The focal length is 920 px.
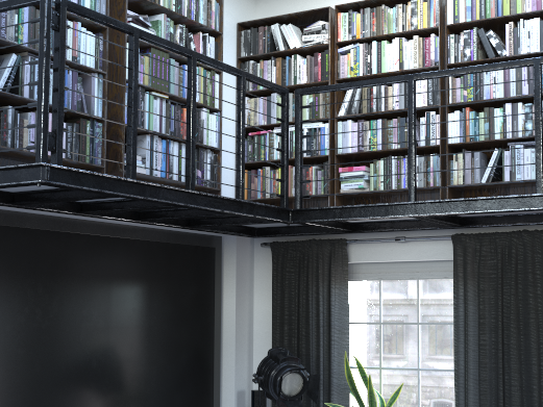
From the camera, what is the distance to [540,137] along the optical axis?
541cm

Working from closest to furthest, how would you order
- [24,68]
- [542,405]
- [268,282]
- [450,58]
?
1. [24,68]
2. [542,405]
3. [450,58]
4. [268,282]

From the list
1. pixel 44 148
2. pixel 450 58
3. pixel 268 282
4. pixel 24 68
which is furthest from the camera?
pixel 268 282

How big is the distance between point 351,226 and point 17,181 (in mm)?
3101

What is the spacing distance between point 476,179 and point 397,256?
0.93m

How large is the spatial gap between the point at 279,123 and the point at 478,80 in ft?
5.35

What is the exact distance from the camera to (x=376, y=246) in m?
6.96

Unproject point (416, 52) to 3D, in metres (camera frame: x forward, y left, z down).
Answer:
(6.65, -1.05, -1.09)

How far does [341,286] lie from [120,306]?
167 centimetres

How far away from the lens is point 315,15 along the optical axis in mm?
7258

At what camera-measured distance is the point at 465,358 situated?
20.9ft

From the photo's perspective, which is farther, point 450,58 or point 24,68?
point 450,58

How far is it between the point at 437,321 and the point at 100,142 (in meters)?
2.79

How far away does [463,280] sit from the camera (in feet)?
21.2

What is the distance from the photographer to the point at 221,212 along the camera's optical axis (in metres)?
5.68

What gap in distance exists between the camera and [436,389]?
6.73 meters

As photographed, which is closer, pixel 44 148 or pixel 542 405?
pixel 44 148

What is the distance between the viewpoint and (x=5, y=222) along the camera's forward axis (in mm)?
5599

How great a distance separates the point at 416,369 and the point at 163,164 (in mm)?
2407

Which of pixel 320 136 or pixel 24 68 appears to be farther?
pixel 320 136

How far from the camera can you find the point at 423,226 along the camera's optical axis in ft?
22.0

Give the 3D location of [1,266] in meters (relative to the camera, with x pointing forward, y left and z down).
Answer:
(5.56, 1.57, 0.37)

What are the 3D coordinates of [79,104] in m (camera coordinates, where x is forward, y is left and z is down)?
(5.63, 1.13, -0.59)
